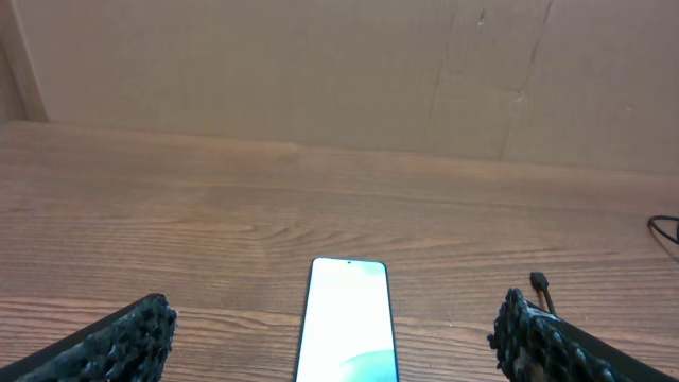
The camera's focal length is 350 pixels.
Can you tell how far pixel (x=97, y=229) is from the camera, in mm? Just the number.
371
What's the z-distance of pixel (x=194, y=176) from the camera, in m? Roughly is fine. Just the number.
0.49
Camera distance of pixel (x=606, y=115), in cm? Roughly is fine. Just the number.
60
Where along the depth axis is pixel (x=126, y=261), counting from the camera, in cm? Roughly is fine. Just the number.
33
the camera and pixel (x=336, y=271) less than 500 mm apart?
Yes.
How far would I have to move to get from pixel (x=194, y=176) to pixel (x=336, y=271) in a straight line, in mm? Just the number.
272
